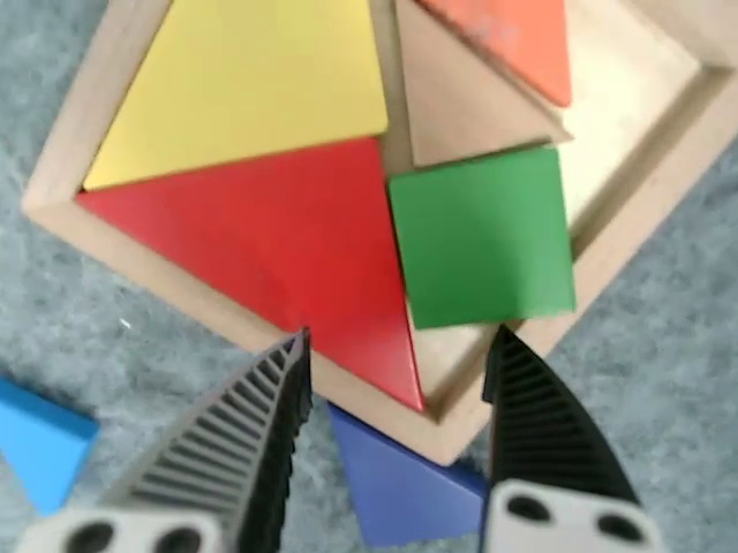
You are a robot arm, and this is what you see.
I need to know which is nearer the camera, the point at (560,403) or the point at (137,376).
the point at (560,403)
What's the as-the-crow-flies distance from the point at (137,376) to the point at (732,29)? No need to be exact. Say it as you would aloud.
fifteen centimetres
I'd like to know the distance between the point at (560,403) and the point at (122,308). No need to be exact. Say it as you would aloud.
ten centimetres
Depth of the point at (122,308) from the viewer? No need to be exact. Say it as you would aloud.
thirteen centimetres
From where this photo was taken, how far away is the point at (119,372)? No need to be exact. Say it as you would aloud.
fourteen centimetres
